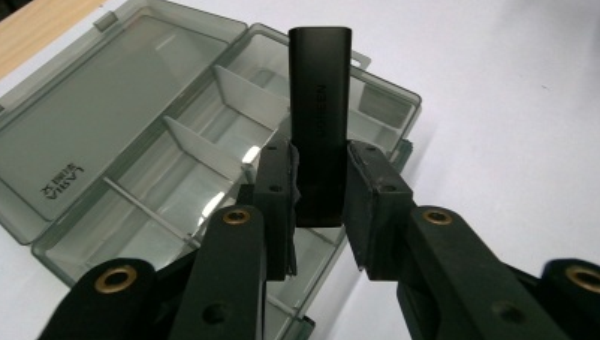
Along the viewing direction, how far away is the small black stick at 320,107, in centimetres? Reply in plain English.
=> From where the picture was taken, the small black stick at 320,107 is about 9.9 centimetres away.
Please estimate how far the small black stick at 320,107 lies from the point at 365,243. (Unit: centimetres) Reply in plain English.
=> As the crow flies, the small black stick at 320,107 to the point at 365,243 is 4.2 centimetres.
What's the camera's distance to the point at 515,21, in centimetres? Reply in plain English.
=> The distance between the lens and the point at 515,21 is 29.5 centimetres.
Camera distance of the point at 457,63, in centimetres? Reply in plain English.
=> The distance from the camera to the point at 457,63 is 27.0 centimetres.
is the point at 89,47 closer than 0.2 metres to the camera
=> No.
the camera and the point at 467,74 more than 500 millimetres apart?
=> No.
